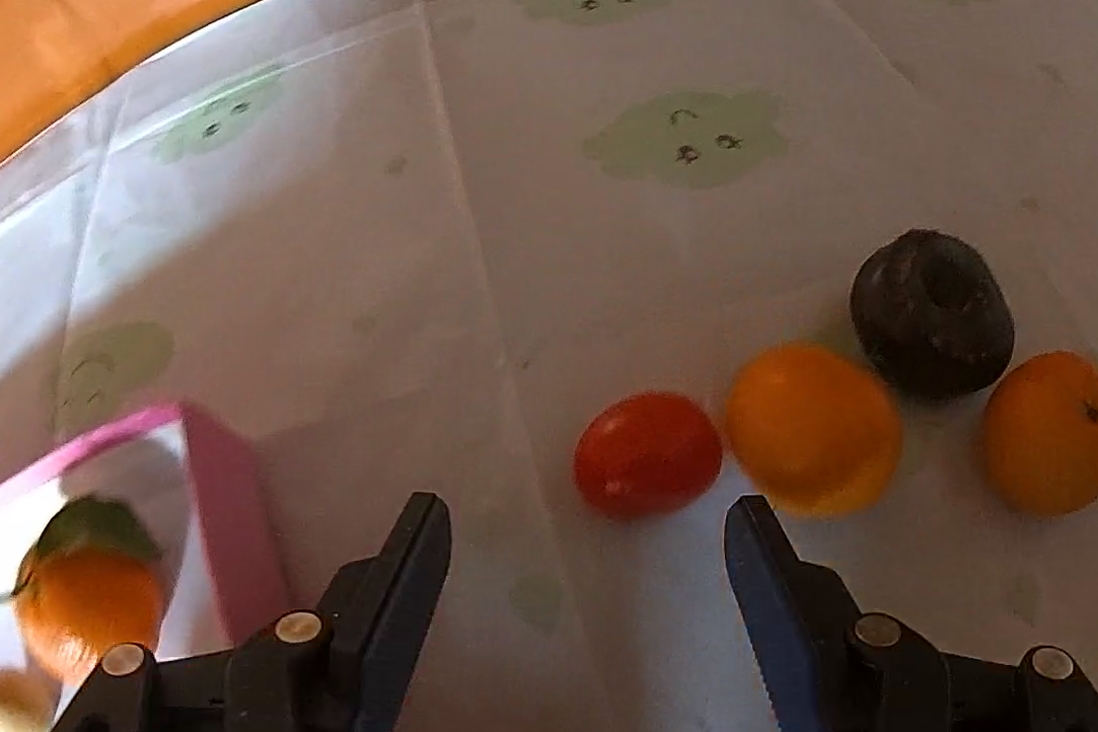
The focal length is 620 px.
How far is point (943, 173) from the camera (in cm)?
18.0
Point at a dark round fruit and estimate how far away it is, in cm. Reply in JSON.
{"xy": [933, 311], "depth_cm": 13.1}
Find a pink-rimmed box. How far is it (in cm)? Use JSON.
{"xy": [224, 498], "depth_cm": 11.8}
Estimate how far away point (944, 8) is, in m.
0.23
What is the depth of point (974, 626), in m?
0.12
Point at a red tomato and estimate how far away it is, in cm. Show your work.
Pixel: (647, 454)
Opposite edges: (578, 491), (712, 423)
Size in pixels = sqrt((712 - 578)**2 + (491 - 423)**2) = 150 px
True size ~ 3.1 cm
Depth = focal length * true size / size in pixels = 620 * 3.1 / 150 = 12.8 cm
